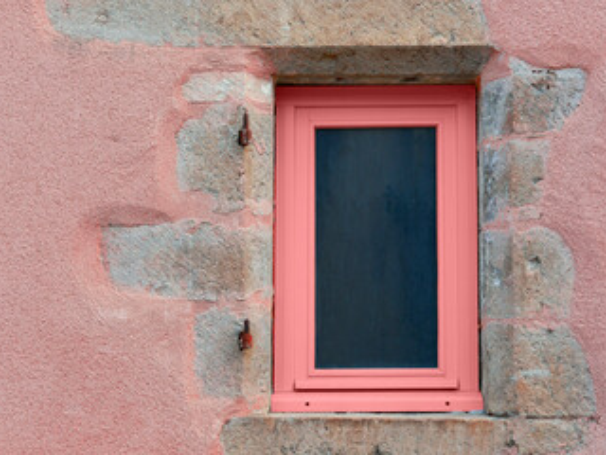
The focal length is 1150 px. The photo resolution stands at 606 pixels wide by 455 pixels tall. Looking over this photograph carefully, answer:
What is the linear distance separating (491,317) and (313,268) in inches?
18.0

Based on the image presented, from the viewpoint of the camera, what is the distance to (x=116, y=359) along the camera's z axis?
2729mm

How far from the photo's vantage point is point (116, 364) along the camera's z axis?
2.73 metres

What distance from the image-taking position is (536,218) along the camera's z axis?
9.27 feet

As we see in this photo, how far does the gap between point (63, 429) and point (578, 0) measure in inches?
64.0

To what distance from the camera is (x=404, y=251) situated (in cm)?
297

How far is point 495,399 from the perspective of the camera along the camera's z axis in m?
2.83

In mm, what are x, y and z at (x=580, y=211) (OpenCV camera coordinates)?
(663, -39, 2818)

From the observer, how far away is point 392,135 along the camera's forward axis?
9.87ft

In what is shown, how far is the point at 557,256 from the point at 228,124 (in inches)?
33.7

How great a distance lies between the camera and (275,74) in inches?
115

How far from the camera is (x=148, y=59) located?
9.25 ft

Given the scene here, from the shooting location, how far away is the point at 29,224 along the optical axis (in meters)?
2.76

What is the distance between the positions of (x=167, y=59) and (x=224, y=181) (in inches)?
13.1

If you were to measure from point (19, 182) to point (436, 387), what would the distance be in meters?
1.16

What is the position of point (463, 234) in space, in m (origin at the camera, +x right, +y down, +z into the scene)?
(0.41, 0.02, 2.97)

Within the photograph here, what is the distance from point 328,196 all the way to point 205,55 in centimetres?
48

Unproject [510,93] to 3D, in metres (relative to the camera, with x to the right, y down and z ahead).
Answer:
(0.51, -0.33, 2.88)
